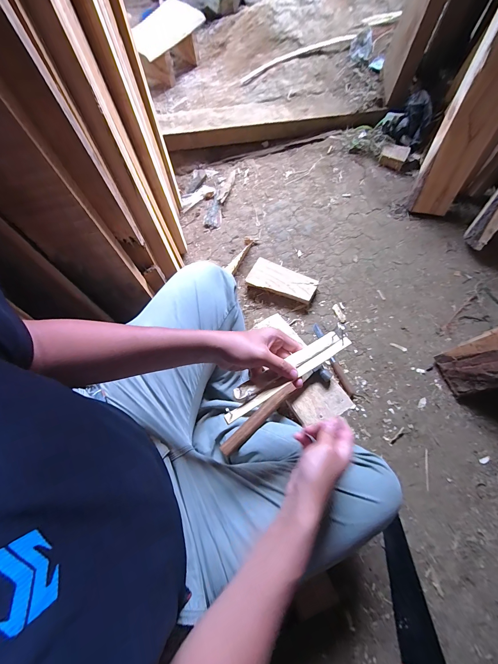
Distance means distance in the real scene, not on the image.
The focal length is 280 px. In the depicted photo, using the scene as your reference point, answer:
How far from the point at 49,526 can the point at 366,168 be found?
1220mm

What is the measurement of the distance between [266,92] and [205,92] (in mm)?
264

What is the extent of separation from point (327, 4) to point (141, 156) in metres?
1.03

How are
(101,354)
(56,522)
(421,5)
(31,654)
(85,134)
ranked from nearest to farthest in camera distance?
(31,654) → (56,522) → (101,354) → (85,134) → (421,5)

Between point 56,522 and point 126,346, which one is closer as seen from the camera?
point 56,522

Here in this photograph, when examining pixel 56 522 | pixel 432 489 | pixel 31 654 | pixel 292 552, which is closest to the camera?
pixel 31 654

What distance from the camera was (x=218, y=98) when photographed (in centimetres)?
108.6

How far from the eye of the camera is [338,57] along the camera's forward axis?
3.310 ft

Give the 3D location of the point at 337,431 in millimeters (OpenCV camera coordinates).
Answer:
(130, 145, 407)

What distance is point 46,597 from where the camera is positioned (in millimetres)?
155

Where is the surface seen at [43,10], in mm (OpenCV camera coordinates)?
(-242, -377, 327)

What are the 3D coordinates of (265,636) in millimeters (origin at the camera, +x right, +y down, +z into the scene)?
(16, 293, 268)

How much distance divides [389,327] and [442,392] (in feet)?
0.70

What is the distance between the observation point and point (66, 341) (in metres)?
0.35

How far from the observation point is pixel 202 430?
602mm

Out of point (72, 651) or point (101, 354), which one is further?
point (101, 354)

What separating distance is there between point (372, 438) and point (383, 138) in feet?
3.42

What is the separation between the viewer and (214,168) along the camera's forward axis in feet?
3.31

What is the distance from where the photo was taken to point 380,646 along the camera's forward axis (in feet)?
1.79

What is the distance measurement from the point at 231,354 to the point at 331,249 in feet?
2.12

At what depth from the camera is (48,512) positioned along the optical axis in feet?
0.58

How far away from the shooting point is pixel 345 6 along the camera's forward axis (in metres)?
1.03
